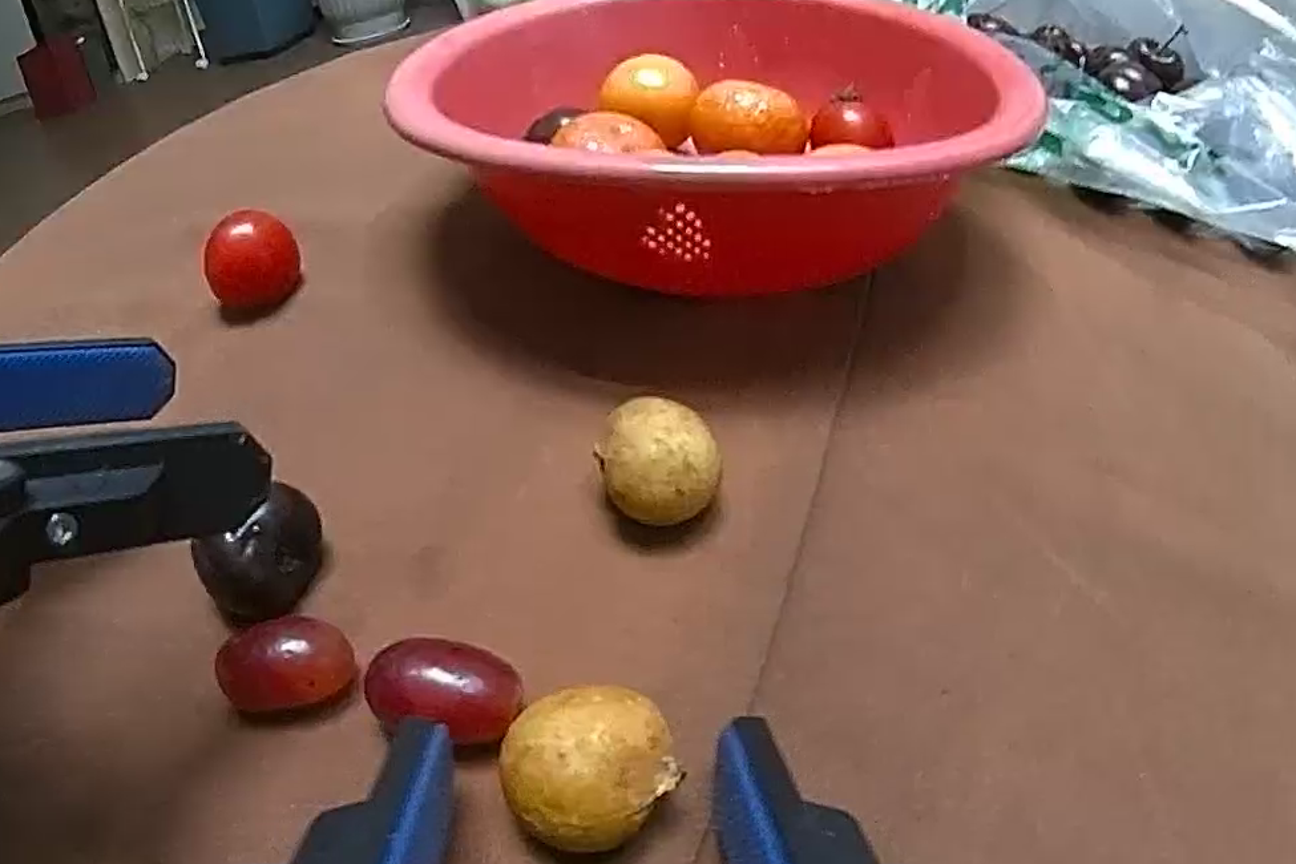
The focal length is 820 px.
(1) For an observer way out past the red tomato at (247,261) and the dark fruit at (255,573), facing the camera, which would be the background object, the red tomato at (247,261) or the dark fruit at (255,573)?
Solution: the dark fruit
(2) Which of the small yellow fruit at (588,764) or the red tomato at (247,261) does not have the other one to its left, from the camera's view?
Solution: the red tomato
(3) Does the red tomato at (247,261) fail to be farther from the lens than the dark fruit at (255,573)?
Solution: no
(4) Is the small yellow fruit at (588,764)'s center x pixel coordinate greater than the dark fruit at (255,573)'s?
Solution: yes
